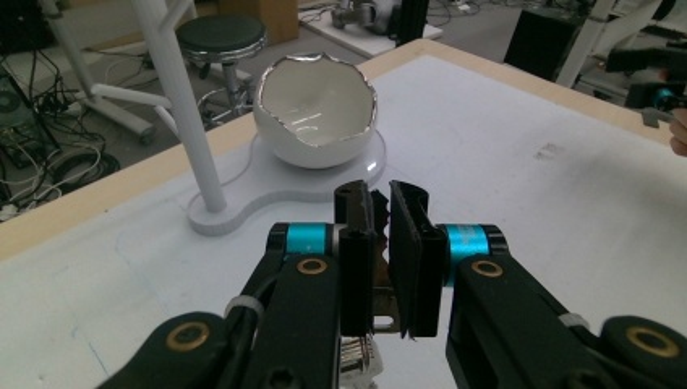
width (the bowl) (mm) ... 127
